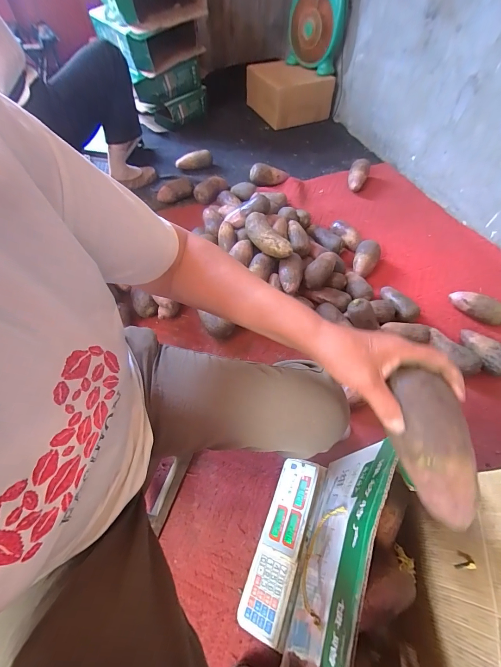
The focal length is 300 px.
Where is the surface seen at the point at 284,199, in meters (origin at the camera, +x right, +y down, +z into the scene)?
(0.133, -0.522, 1.170)

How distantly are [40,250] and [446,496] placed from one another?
38.6 centimetres

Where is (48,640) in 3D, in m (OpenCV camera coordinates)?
(-0.184, 0.281, 0.274)

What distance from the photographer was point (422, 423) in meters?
0.27

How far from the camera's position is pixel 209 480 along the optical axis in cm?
71.9

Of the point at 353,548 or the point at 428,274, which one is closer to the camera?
the point at 353,548

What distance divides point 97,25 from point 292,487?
1703 millimetres

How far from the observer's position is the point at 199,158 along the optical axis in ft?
4.13

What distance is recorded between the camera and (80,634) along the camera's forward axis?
0.923 feet

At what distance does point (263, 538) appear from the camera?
2.102 ft

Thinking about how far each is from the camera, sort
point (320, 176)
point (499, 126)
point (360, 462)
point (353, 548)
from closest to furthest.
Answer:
1. point (353, 548)
2. point (360, 462)
3. point (499, 126)
4. point (320, 176)

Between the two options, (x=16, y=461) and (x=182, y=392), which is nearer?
(x=16, y=461)

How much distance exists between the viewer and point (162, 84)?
4.032ft

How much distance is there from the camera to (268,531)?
0.65 metres

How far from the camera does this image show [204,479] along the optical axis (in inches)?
28.28

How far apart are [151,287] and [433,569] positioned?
1.931ft

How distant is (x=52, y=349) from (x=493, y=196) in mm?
1403

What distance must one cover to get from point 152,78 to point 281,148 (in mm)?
622

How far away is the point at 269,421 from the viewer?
0.37 meters

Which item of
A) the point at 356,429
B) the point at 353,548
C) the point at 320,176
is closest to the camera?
the point at 353,548

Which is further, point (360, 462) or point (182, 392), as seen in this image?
point (360, 462)

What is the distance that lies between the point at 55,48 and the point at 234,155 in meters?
0.86

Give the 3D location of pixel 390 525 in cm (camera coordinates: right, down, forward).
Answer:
(23.6, 32.4, 50.7)
